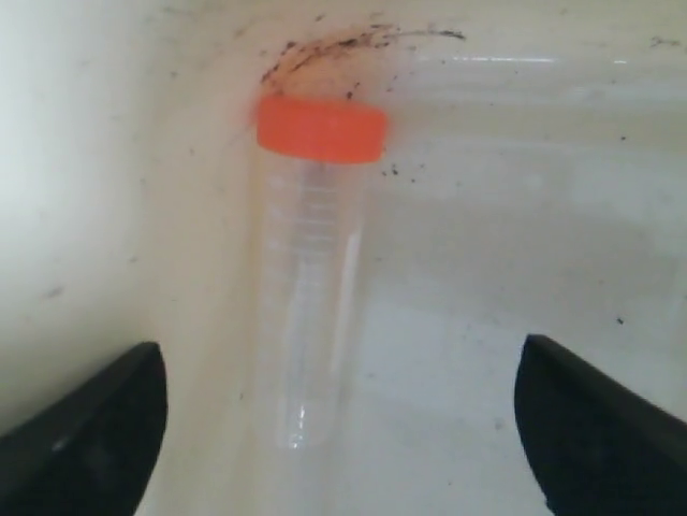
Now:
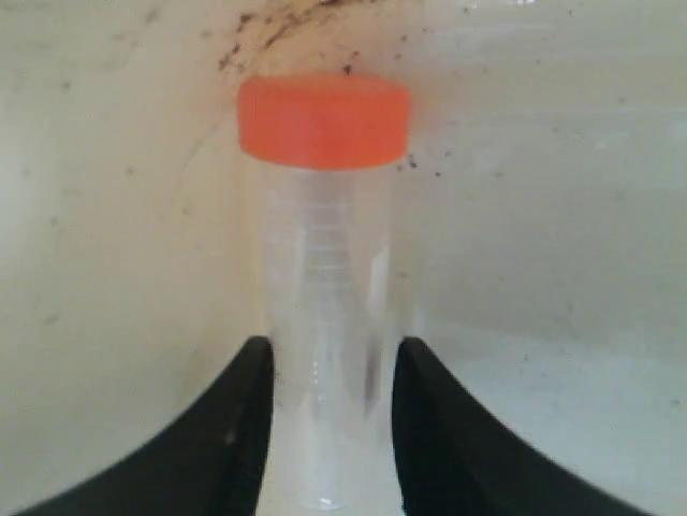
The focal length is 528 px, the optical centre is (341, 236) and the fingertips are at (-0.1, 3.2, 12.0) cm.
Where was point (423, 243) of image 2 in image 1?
[398, 233]
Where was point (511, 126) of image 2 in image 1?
[468, 150]
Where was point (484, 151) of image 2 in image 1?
[447, 166]
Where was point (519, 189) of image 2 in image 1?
[470, 198]
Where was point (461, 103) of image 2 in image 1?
[434, 130]
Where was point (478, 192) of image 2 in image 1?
[440, 197]
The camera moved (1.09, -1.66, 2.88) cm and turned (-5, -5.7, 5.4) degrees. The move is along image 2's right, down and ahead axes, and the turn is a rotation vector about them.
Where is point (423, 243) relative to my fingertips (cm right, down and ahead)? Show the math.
Match in image 1: (398, 233)
Lens distortion: small
Corrected for the turn = (398, 233) rotated by (5, 5.7, -5.4) degrees = (450, 178)
Parallax in y = 178 - 243 = -65 px
Pixels from centre = 178 - 236 = -58 px
Depth = (focal length * move down - pixels from centre * move ahead) / parallax = (528 * (-1.66) - (-58) * 2.88) / (-65) = (-876.48 - (-167.04)) / (-65) = -709.44 / (-65) = 10.9 cm
Right of the camera = (x - centre x) * depth / focal length = (423 - 341) * 10.9 / 528 = 1.7 cm
Down from the camera = (y - centre y) * depth / focal length = (243 - 236) * 10.9 / 528 = 0.1 cm
Offset = (right, down, depth) - fingertips = (1.7, 0.1, 10.9) - (-0.1, 3.2, 12.0) = (1.8, -3.1, -1.1) cm
Between the fingers? no
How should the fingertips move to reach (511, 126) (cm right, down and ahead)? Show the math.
Match in image 1: (468, 150)
Lens distortion: small
Corrected for the turn = (468, 150) rotated by (5, 5.7, -5.4) degrees = (517, 84)
Parallax in y = 84 - 126 = -42 px
Pixels from centre = 84 - 236 = -152 px
Depth = (focal length * move down - pixels from centre * move ahead) / parallax = (528 * (-1.66) - (-152) * 2.88) / (-42) = (-876.48 - (-437.76)) / (-42) = -438.72 / (-42) = 10.4 cm
Right of the camera = (x - centre x) * depth / focal length = (511 - 341) * 10.4 / 528 = 3.3 cm
Down from the camera = (y - centre y) * depth / focal length = (126 - 236) * 10.4 / 528 = -2.2 cm
Offset = (right, down, depth) - fingertips = (3.3, -2.2, 10.4) - (-0.1, 3.2, 12.0) = (3.4, -5.4, -1.6) cm
Between the fingers? no
